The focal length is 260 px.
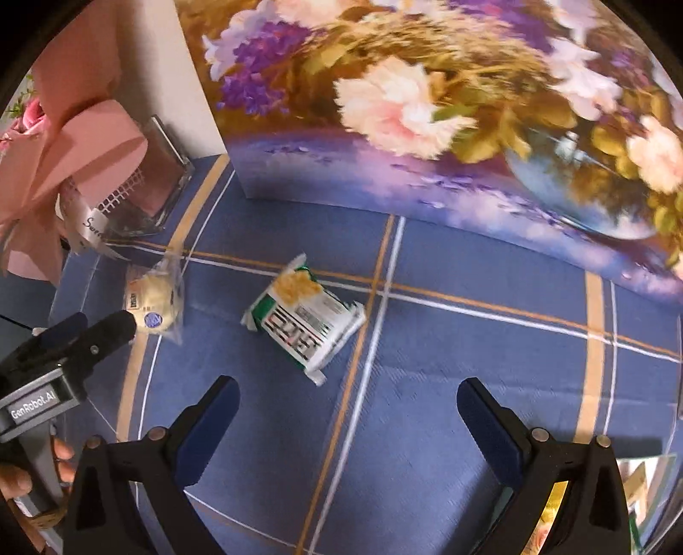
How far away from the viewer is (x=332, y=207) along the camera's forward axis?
0.747ft

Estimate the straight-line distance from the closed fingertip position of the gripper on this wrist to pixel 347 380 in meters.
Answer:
0.055

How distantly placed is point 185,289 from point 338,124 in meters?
0.203

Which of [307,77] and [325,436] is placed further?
[325,436]

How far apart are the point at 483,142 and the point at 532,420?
7.96 inches

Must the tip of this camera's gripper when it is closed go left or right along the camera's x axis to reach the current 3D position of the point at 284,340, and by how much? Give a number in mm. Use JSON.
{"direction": "left", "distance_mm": 41}

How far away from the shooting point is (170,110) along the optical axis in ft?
0.695

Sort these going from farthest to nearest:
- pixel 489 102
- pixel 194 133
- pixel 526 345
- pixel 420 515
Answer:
pixel 194 133 → pixel 526 345 → pixel 420 515 → pixel 489 102

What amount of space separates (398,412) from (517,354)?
0.101 meters

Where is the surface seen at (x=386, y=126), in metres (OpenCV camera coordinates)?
(0.027, -0.115, 0.144)

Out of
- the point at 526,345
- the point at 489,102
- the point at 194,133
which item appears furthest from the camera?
the point at 194,133

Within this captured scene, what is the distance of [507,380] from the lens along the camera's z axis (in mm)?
162

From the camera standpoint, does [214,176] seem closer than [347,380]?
No

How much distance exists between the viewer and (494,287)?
0.185 m

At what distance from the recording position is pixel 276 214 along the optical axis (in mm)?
235

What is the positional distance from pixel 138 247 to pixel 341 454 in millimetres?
335

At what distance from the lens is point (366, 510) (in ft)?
0.480

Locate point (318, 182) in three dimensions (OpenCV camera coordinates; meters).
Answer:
(-0.023, -0.100, 0.207)

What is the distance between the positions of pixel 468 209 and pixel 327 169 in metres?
0.117

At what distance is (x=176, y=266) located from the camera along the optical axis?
0.204 meters

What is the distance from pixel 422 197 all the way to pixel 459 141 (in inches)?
2.33

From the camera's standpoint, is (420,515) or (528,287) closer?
(420,515)

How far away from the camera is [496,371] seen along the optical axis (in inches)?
6.51

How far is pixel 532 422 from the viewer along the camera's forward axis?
147mm

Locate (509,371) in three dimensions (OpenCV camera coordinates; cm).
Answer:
(12.3, 5.3, 16.3)

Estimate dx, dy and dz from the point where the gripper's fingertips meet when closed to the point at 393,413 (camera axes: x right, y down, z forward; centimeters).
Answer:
(3.2, 4.2, 3.9)

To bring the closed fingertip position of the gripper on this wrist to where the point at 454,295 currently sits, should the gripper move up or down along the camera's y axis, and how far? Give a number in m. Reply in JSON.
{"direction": "up", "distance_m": 0.040}
